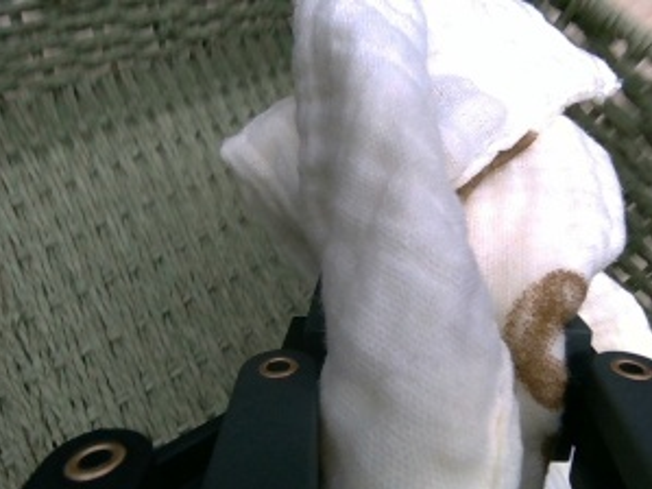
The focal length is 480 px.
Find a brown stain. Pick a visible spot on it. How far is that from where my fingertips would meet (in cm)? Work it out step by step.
Where the fingertips would meet: pixel (424, 293), depth ≈ 11.4 cm
Brown stain: pixel (548, 302), depth ≈ 7.8 cm
Ahead = object depth - fingertip depth = 7.8 - 11.4 = -3.6 cm
Right of the fingertips ≈ 1.7 cm
Down from the fingertips ≈ -0.1 cm
Total distance = √(ahead² + right² + down²) = √((-3.6)² + 1.7² + (-0.1)²) = 4.0 cm
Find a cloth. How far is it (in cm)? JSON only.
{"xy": [456, 282], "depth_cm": 6.3}
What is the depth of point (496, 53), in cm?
9.5
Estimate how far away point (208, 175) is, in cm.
23.3
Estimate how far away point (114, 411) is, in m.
0.181
